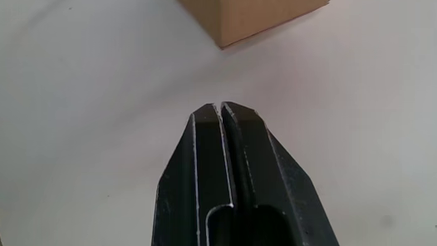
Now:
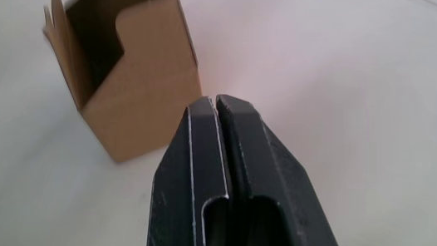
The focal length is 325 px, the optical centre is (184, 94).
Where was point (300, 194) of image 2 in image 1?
on the gripper
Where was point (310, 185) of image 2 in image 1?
on the gripper
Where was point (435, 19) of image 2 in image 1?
out of view
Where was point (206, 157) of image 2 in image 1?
on the gripper
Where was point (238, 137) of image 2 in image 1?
on the gripper
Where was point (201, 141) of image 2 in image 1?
on the gripper
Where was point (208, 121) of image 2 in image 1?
on the gripper
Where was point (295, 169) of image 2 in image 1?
on the gripper
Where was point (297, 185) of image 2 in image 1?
on the gripper
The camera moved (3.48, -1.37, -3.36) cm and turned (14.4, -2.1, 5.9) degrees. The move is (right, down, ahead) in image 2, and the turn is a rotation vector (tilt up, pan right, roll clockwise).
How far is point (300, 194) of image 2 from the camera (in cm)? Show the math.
In image 1: it moves with the camera, so can't triangulate
Estimated depth ≈ 6.1 cm
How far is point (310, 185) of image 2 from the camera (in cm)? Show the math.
In image 1: it moves with the camera, so can't triangulate
Estimated depth ≈ 6.4 cm
